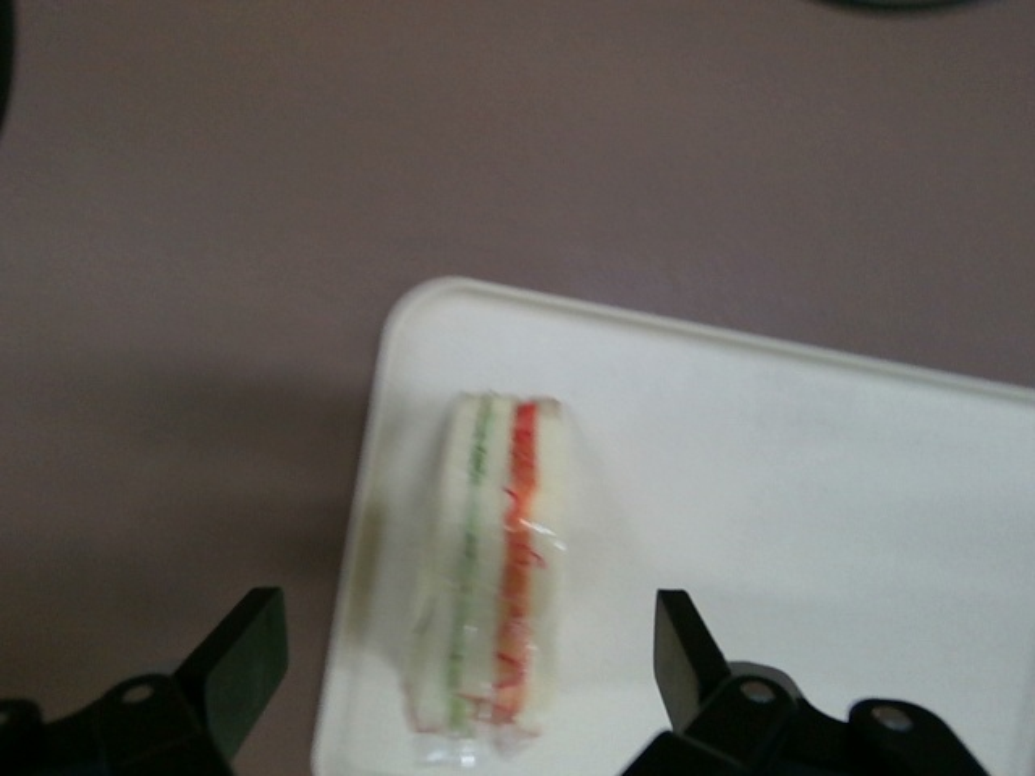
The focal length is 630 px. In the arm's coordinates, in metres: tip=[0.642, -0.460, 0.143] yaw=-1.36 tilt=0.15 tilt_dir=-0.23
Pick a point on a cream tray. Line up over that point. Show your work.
Cream tray: pixel (809, 518)
Going straight down, the gripper lands at: (476, 522)
Error right in the image ~ 0.169 m
Error up in the image ~ -0.017 m
Image right, in the arm's axes = (cos(yaw), sin(yaw)) = (cos(-1.36), sin(-1.36)) = (0.209, -0.978)
Image up, in the arm's axes = (-sin(yaw), cos(yaw)) = (0.978, 0.209)
Move = error right * image right + error up * image up = 0.169 * (0.209, -0.978) + (-0.017) * (0.978, 0.209) = (0.019, -0.169) m
Target = tip + move = (0.642, -0.460) + (0.019, -0.169) = (0.661, -0.629) m
Length of the move = sqrt(0.019**2 + (-0.169)**2) = 0.170 m
Lined up already (within 0.02 m)? 0.170 >= 0.02, so no
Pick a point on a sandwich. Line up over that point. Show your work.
Sandwich: pixel (494, 566)
Going straight down, the gripper lands at: (476, 522)
Error right in the image ~ 0.007 m
Error up in the image ~ -0.017 m
Image right, in the arm's axes = (cos(yaw), sin(yaw)) = (cos(-1.36), sin(-1.36)) = (0.209, -0.978)
Image up, in the arm's axes = (-sin(yaw), cos(yaw)) = (0.978, 0.209)
Move = error right * image right + error up * image up = 0.007 * (0.209, -0.978) + (-0.017) * (0.978, 0.209) = (-0.015, -0.010) m
Target = tip + move = (0.642, -0.460) + (-0.015, -0.010) = (0.627, -0.470) m
Length of the move = sqrt((-0.015)**2 + (-0.010)**2) = 0.018 m
Lined up already (within 0.02 m)? 0.018 < 0.02, so yes
